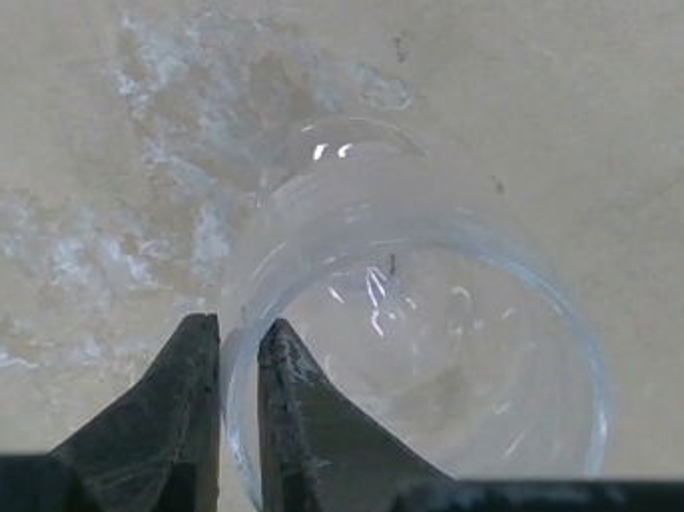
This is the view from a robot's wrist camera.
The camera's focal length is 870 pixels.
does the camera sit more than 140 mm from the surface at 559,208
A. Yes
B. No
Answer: A
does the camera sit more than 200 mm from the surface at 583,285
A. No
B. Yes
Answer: B
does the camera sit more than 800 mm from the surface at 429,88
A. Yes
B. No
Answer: B
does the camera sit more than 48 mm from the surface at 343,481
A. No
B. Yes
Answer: B
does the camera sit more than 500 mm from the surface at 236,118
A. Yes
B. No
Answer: B
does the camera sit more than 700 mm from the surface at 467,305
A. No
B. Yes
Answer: A
